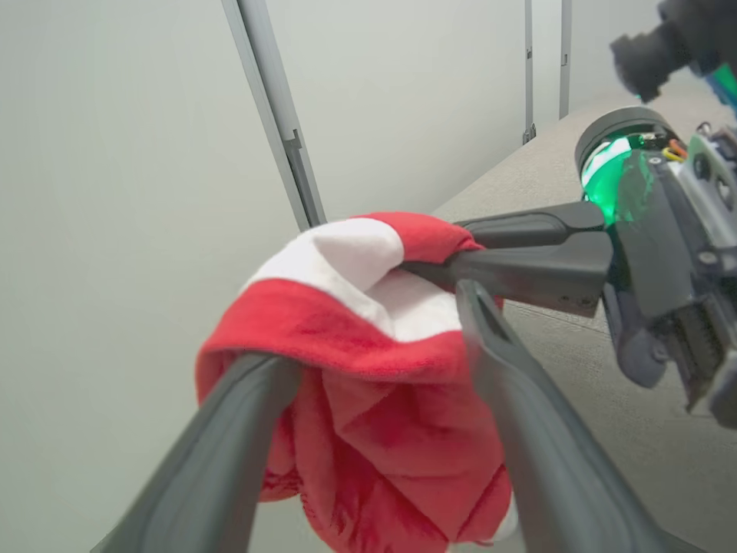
the point at x=219, y=183 range from camera (cm):
61.2
closer one (the point at x=701, y=443, the point at x=446, y=174):
point at x=701, y=443
the point at x=559, y=187 distance from lens (cm):
55.0
